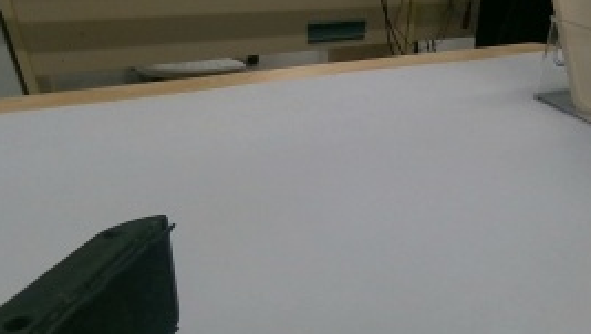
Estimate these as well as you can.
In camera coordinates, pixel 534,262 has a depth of 0.228 m.
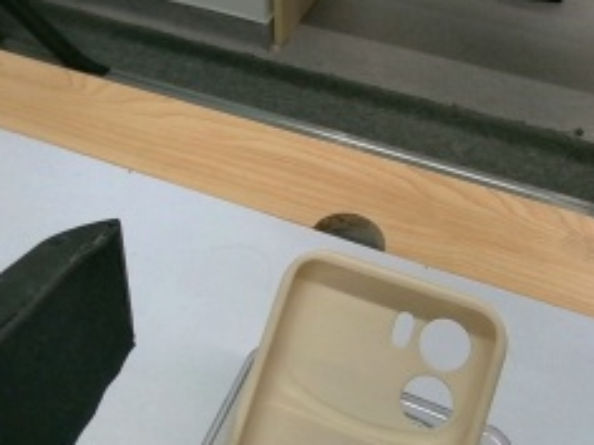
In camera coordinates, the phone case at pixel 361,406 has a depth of 0.196 m.
